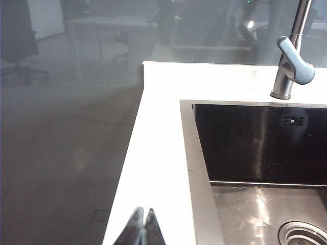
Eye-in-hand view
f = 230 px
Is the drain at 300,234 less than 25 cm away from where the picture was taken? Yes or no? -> no
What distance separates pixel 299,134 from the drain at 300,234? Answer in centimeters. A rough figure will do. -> 21 cm
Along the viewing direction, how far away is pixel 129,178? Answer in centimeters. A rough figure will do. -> 28 cm
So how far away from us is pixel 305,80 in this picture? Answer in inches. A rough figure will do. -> 19 in
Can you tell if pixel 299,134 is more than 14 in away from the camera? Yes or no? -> yes
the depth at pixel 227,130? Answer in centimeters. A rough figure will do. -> 52 cm
